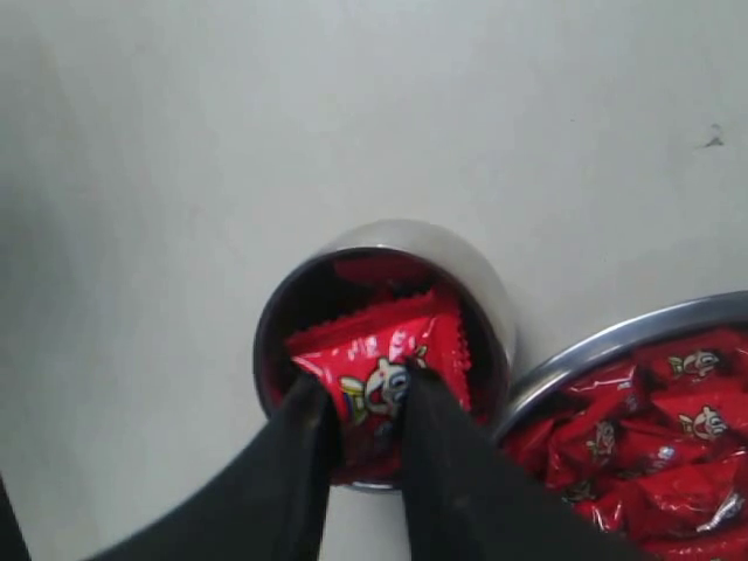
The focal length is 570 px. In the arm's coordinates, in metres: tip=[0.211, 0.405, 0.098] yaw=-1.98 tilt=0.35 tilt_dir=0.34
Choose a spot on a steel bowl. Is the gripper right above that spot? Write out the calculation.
Steel bowl: pixel (302, 298)
Going straight down, the gripper lands at: (369, 408)
Offset right in the picture: about -0.030 m
Offset up in the picture: about 0.015 m
Picture right, in the arm's axes = (cos(yaw), sin(yaw)) = (cos(-1.98), sin(-1.98)) = (-0.398, -0.917)
Picture up, in the arm's axes = (-sin(yaw), cos(yaw)) = (0.917, -0.398)
Move = offset right * picture right + offset up * picture up = -0.030 * (-0.398, -0.917) + 0.015 * (0.917, -0.398) = (0.026, 0.022) m
Target = tip + move = (0.211, 0.405) + (0.026, 0.022) = (0.237, 0.427) m
Length of the move = sqrt(0.026^2 + 0.022^2) = 0.034 m
Lined up (within 0.02 m)? 0.034 >= 0.02, so no
